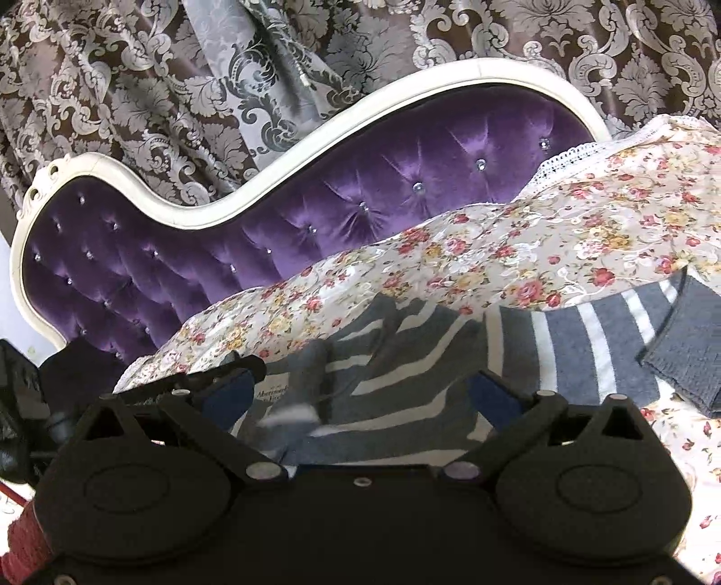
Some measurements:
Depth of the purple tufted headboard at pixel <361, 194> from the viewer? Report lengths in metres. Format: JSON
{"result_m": 0.460}

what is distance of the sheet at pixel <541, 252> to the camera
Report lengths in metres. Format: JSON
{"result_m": 0.295}

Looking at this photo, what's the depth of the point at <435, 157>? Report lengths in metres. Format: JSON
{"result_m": 0.414}

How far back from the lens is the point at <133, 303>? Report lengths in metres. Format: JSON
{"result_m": 0.614}

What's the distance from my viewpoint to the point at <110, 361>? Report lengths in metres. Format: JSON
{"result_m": 0.606}

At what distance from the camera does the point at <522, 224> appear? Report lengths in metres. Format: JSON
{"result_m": 0.346}

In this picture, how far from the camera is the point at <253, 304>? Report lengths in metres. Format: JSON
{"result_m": 0.520}

